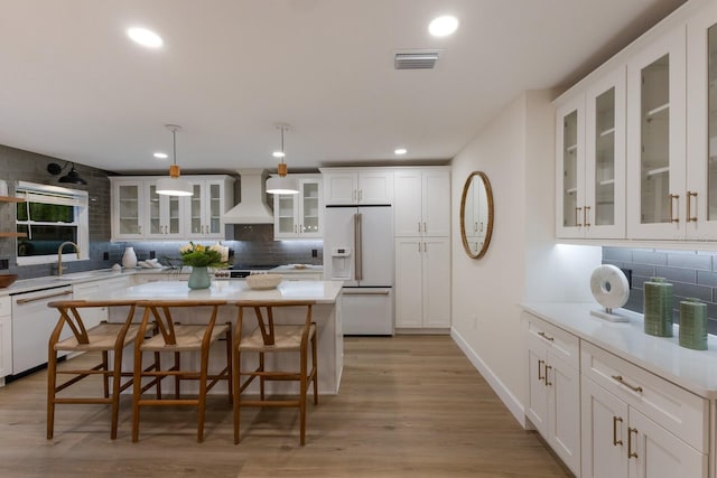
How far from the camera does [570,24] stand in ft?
5.77

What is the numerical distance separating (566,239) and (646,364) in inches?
45.2

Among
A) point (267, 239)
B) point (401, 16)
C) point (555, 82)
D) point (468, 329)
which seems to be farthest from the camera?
point (267, 239)

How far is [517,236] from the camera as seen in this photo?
2.65 m

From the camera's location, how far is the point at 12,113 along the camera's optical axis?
9.59ft

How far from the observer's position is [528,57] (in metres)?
2.09

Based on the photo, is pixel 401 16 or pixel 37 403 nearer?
pixel 401 16

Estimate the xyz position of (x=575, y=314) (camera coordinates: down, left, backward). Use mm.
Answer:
(486, -1404, -2201)

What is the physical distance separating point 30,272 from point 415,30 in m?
5.11

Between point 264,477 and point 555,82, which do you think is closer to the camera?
point 264,477

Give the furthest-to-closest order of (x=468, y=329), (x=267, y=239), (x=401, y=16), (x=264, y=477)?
(x=267, y=239) → (x=468, y=329) → (x=264, y=477) → (x=401, y=16)

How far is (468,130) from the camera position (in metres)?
3.50

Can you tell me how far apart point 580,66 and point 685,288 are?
1.48 metres

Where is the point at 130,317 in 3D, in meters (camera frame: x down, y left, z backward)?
(0.57, 1.66, -2.48)

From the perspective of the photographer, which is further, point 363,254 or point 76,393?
point 363,254

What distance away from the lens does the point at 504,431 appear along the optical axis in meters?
2.47

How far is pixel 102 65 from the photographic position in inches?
84.3

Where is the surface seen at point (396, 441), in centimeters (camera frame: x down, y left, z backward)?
(142, -26, -237)

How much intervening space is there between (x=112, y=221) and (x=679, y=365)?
6566 millimetres

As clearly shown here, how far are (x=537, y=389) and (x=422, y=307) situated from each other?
99.1 inches

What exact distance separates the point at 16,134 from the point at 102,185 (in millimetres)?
1849

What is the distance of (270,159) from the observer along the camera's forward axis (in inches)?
185

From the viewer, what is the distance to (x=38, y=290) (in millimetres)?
3559
